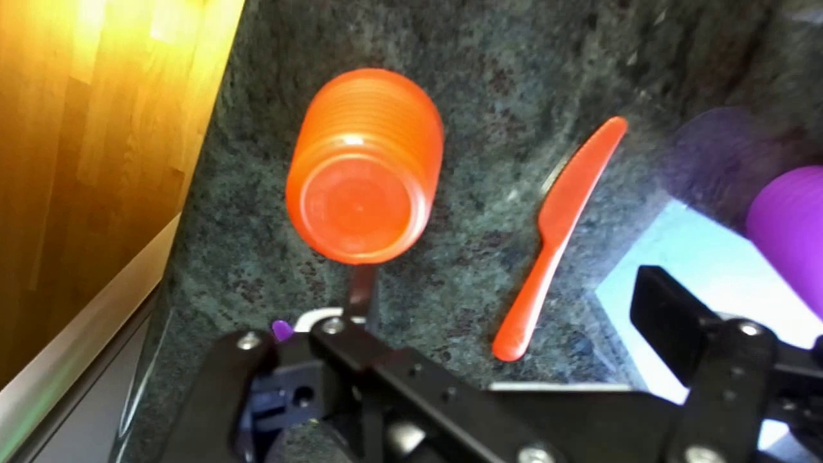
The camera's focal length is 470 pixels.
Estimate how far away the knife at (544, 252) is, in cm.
30.4
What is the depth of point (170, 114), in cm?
119.7
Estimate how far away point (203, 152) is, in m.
0.266
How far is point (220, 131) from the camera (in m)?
0.256
